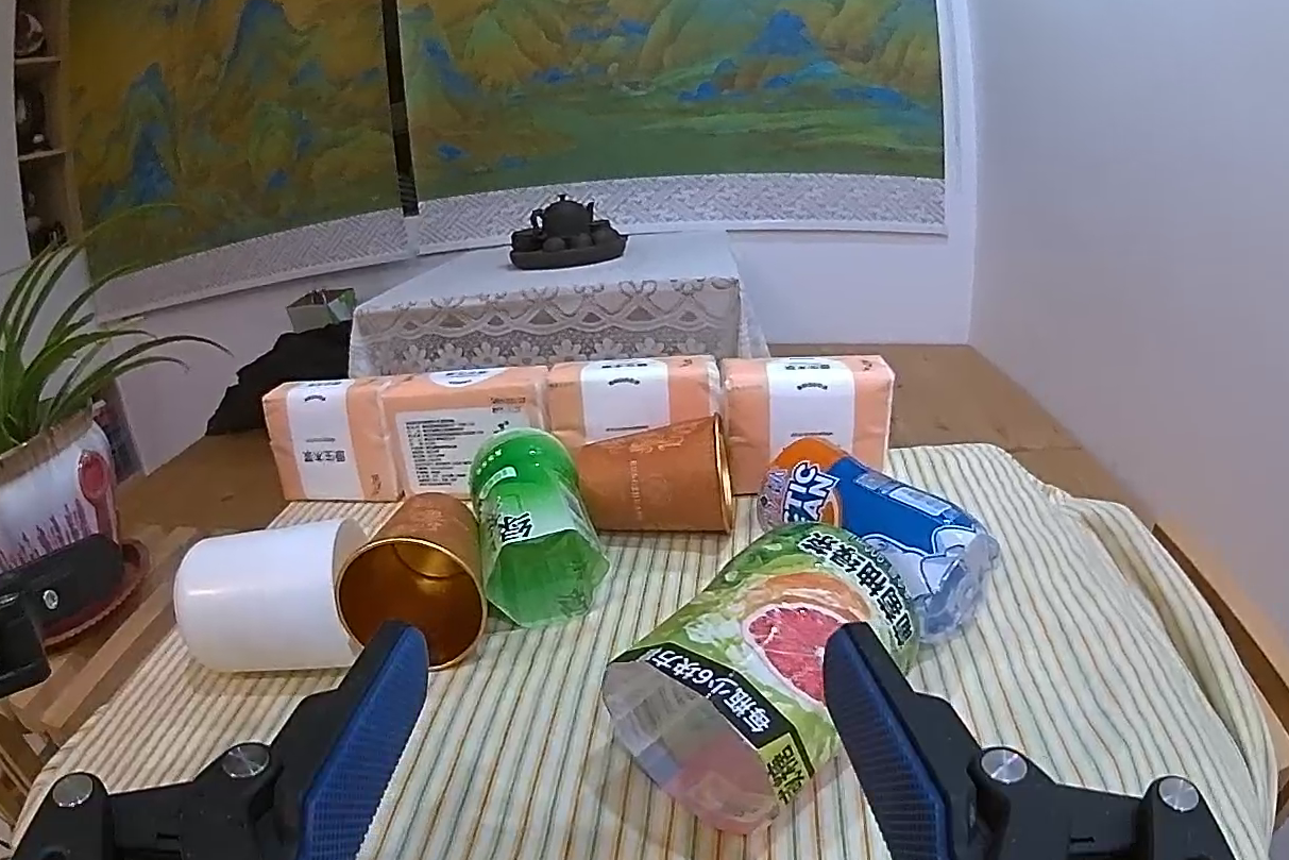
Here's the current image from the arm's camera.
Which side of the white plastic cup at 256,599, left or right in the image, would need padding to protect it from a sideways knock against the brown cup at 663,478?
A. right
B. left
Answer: A
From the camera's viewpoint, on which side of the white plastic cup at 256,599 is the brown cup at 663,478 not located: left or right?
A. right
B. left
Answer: B
